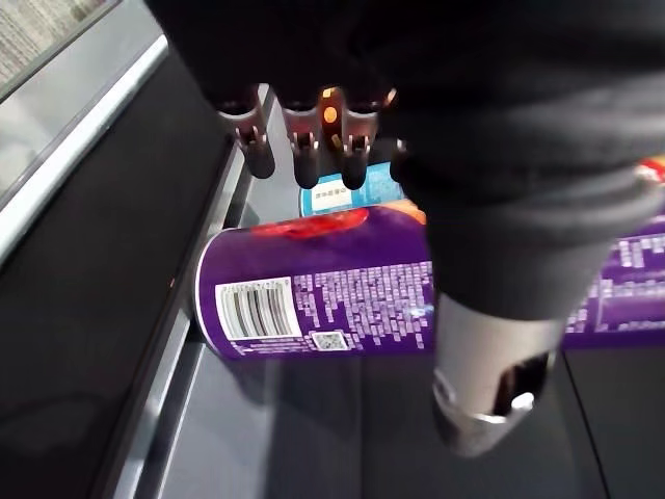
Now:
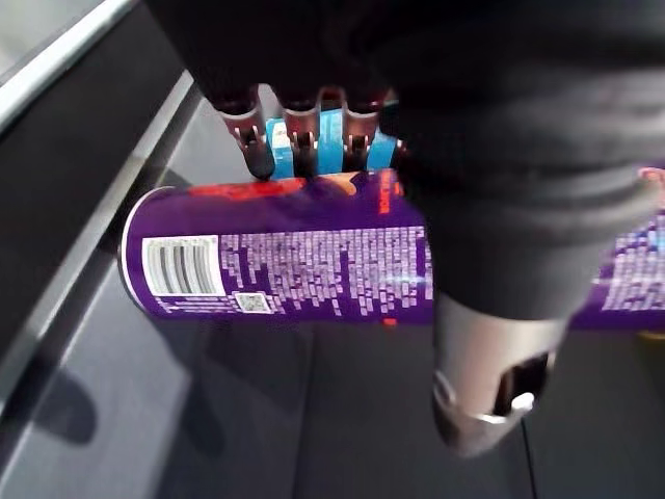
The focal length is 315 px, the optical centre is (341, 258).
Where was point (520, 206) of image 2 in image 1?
on the gripper
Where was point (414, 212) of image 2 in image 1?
hidden
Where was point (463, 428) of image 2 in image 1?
on the gripper
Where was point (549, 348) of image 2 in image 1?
on the gripper
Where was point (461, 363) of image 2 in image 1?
on the gripper
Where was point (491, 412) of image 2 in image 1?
on the gripper
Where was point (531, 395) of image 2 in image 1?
on the gripper
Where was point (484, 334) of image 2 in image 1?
on the gripper
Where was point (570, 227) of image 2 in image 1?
on the gripper
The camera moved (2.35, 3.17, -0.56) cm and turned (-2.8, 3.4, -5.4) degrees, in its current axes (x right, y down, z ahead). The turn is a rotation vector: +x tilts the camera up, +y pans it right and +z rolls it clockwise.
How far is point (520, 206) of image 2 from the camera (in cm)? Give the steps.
Same point in image 1: it moves with the camera, so can't triangulate
Depth ≈ 4.9 cm
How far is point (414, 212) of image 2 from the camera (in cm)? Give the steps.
Same point in image 1: hidden, so can't triangulate
Depth ≈ 10.9 cm
